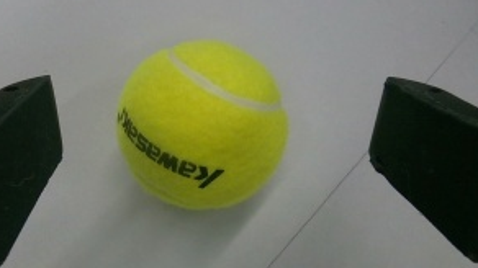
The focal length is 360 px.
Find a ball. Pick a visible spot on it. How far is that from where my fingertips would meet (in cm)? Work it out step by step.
Where the fingertips would meet: pixel (208, 109), depth ≈ 10.8 cm
Ball: pixel (202, 125), depth ≈ 11.1 cm
Forward = object depth - fingertip depth = 11.1 - 10.8 = 0.3 cm
Right of the fingertips ≈ -0.2 cm
Down from the fingertips ≈ 0.5 cm
Total distance = √(forward² + right² + down²) = √(0.3² + (-0.2)² + 0.5²) = 0.6 cm
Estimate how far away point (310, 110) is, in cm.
18.5
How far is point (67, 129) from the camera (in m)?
0.17
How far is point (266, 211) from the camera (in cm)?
16.5
